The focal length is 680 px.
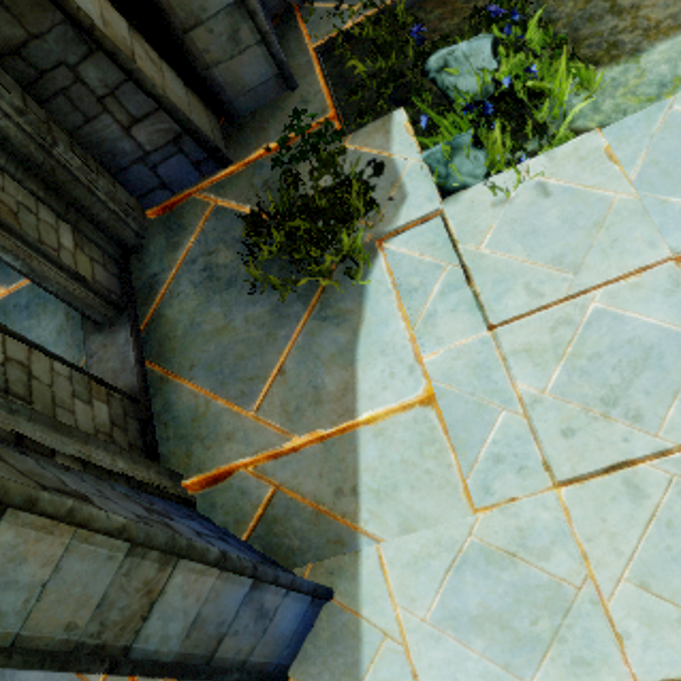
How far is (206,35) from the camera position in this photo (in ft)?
19.2

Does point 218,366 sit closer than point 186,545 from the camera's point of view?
No

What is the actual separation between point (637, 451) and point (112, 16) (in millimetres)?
4846

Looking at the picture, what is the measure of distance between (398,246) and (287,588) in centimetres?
276

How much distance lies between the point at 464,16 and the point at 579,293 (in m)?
2.95

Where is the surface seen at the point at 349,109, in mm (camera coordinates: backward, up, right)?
(-6432, 2018, 9)

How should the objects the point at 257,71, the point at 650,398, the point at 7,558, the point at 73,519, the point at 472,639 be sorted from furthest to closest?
the point at 257,71
the point at 650,398
the point at 472,639
the point at 73,519
the point at 7,558

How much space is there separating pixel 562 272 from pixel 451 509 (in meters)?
1.76

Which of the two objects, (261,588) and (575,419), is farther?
(575,419)

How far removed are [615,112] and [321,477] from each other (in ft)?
11.2

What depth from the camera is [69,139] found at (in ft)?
18.2

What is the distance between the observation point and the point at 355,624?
4381mm

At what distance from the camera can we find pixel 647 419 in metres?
4.38

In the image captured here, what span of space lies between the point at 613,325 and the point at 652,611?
1735 mm

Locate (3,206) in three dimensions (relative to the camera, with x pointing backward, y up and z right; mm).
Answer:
(-4763, 969, -2470)

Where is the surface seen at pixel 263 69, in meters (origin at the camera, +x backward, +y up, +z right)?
(-6.24, 2.34, -0.73)

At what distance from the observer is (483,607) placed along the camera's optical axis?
13.8ft

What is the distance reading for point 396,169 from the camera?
571 centimetres

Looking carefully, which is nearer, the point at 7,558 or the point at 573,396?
the point at 7,558

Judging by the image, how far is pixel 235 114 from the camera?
652 centimetres

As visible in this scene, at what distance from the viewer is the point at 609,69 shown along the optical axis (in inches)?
225

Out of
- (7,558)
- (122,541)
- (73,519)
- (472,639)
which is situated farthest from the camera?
(472,639)

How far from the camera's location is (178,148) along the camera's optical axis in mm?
6050
